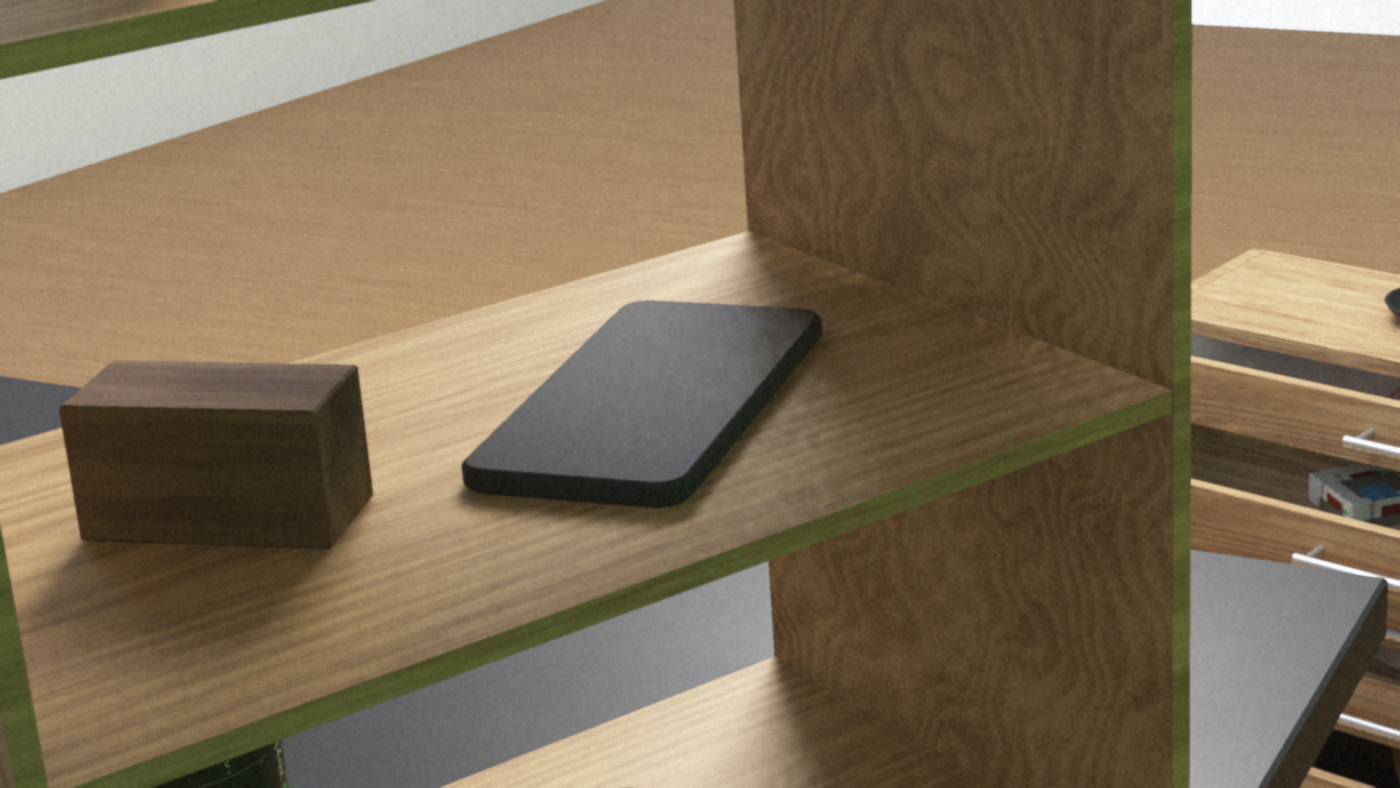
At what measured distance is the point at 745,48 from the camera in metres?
0.979

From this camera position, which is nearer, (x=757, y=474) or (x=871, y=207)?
(x=757, y=474)

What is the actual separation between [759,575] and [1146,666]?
31.2cm

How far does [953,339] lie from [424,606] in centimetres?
24.2

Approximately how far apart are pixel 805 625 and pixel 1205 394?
1522 millimetres

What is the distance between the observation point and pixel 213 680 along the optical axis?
0.691 metres

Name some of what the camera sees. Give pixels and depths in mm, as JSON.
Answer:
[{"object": "block", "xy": [218, 453], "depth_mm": 758}]

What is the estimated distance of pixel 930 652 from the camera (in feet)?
3.229

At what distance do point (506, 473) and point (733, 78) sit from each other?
441.8cm

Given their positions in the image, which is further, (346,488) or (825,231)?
(825,231)

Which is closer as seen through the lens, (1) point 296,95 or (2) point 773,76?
(2) point 773,76

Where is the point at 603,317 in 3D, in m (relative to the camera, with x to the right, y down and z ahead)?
(-0.034, -0.027, 0.931)

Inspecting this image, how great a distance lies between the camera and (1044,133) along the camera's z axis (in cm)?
85.2

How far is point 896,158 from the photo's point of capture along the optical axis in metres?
0.921

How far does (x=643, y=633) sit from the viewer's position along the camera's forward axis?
3.683 ft

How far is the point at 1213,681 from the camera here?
3.446 feet

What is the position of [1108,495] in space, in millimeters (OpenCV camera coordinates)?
(135, 34, 874)

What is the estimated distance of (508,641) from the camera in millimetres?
708
